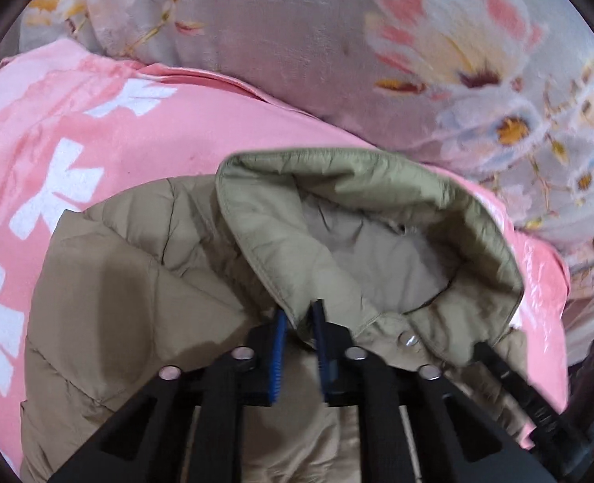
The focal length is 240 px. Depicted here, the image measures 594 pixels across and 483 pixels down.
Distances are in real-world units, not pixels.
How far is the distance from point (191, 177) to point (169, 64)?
0.756 feet

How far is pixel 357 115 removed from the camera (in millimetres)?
277

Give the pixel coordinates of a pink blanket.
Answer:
[83,138]

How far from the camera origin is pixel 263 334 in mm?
89

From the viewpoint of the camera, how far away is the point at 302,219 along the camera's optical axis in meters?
0.15

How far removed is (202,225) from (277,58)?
0.21 m

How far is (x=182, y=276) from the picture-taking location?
0.399 ft

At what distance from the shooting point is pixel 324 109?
283mm

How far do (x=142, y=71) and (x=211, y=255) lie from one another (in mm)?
303

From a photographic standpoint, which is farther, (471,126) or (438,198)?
(471,126)

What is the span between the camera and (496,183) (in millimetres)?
346

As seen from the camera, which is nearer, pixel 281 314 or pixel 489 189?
pixel 281 314

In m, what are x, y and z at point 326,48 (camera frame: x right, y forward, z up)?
(0.030, 0.191, 0.200)

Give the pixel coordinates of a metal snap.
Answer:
(407, 339)

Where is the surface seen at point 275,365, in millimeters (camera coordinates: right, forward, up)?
(-7, 73, -41)

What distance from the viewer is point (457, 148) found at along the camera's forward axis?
0.940ft

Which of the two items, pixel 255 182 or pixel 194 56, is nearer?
pixel 255 182

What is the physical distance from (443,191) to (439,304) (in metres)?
0.09

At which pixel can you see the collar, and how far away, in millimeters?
(358, 175), 139 millimeters

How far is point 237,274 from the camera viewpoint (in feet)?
0.43
